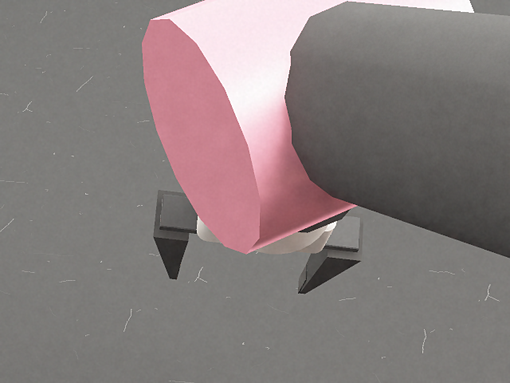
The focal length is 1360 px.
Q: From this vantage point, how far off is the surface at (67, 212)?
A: Approx. 114.0 cm
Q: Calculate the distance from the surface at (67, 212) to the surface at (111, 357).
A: Approx. 18.7 cm
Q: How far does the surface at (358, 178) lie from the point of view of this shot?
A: Approx. 50.9 cm
